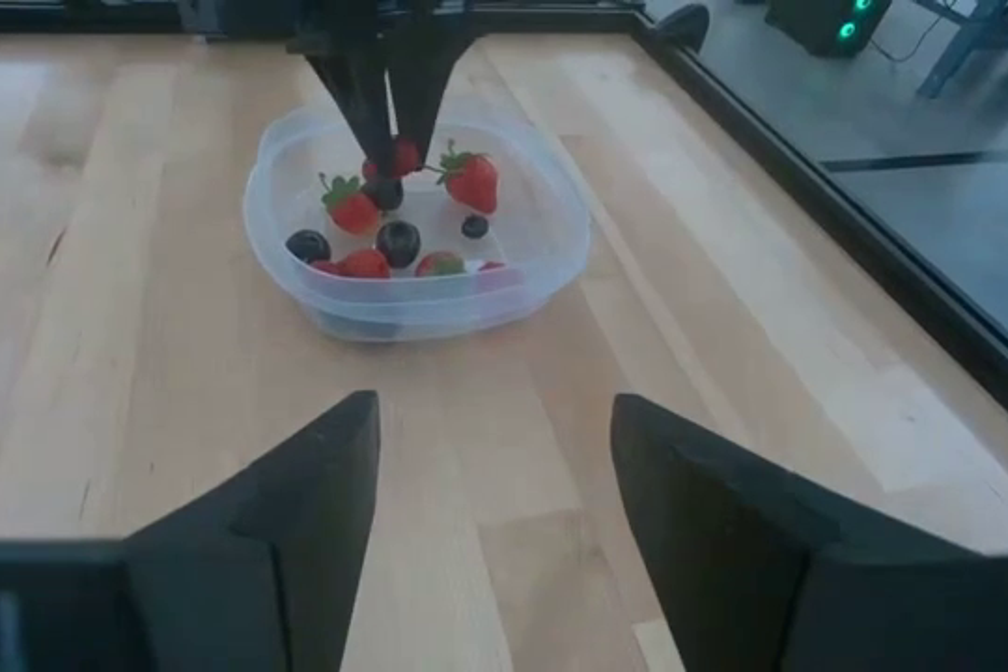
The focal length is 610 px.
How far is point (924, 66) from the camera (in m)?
2.650
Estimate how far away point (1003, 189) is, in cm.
208.8
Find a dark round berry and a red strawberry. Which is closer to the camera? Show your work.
Dark round berry: pixel (396, 241), depth ≈ 32.6 cm
Red strawberry: pixel (471, 176), depth ≈ 36.4 cm
Depths: 32.6 < 36.4
Closer to the camera: dark round berry
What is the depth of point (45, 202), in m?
0.360
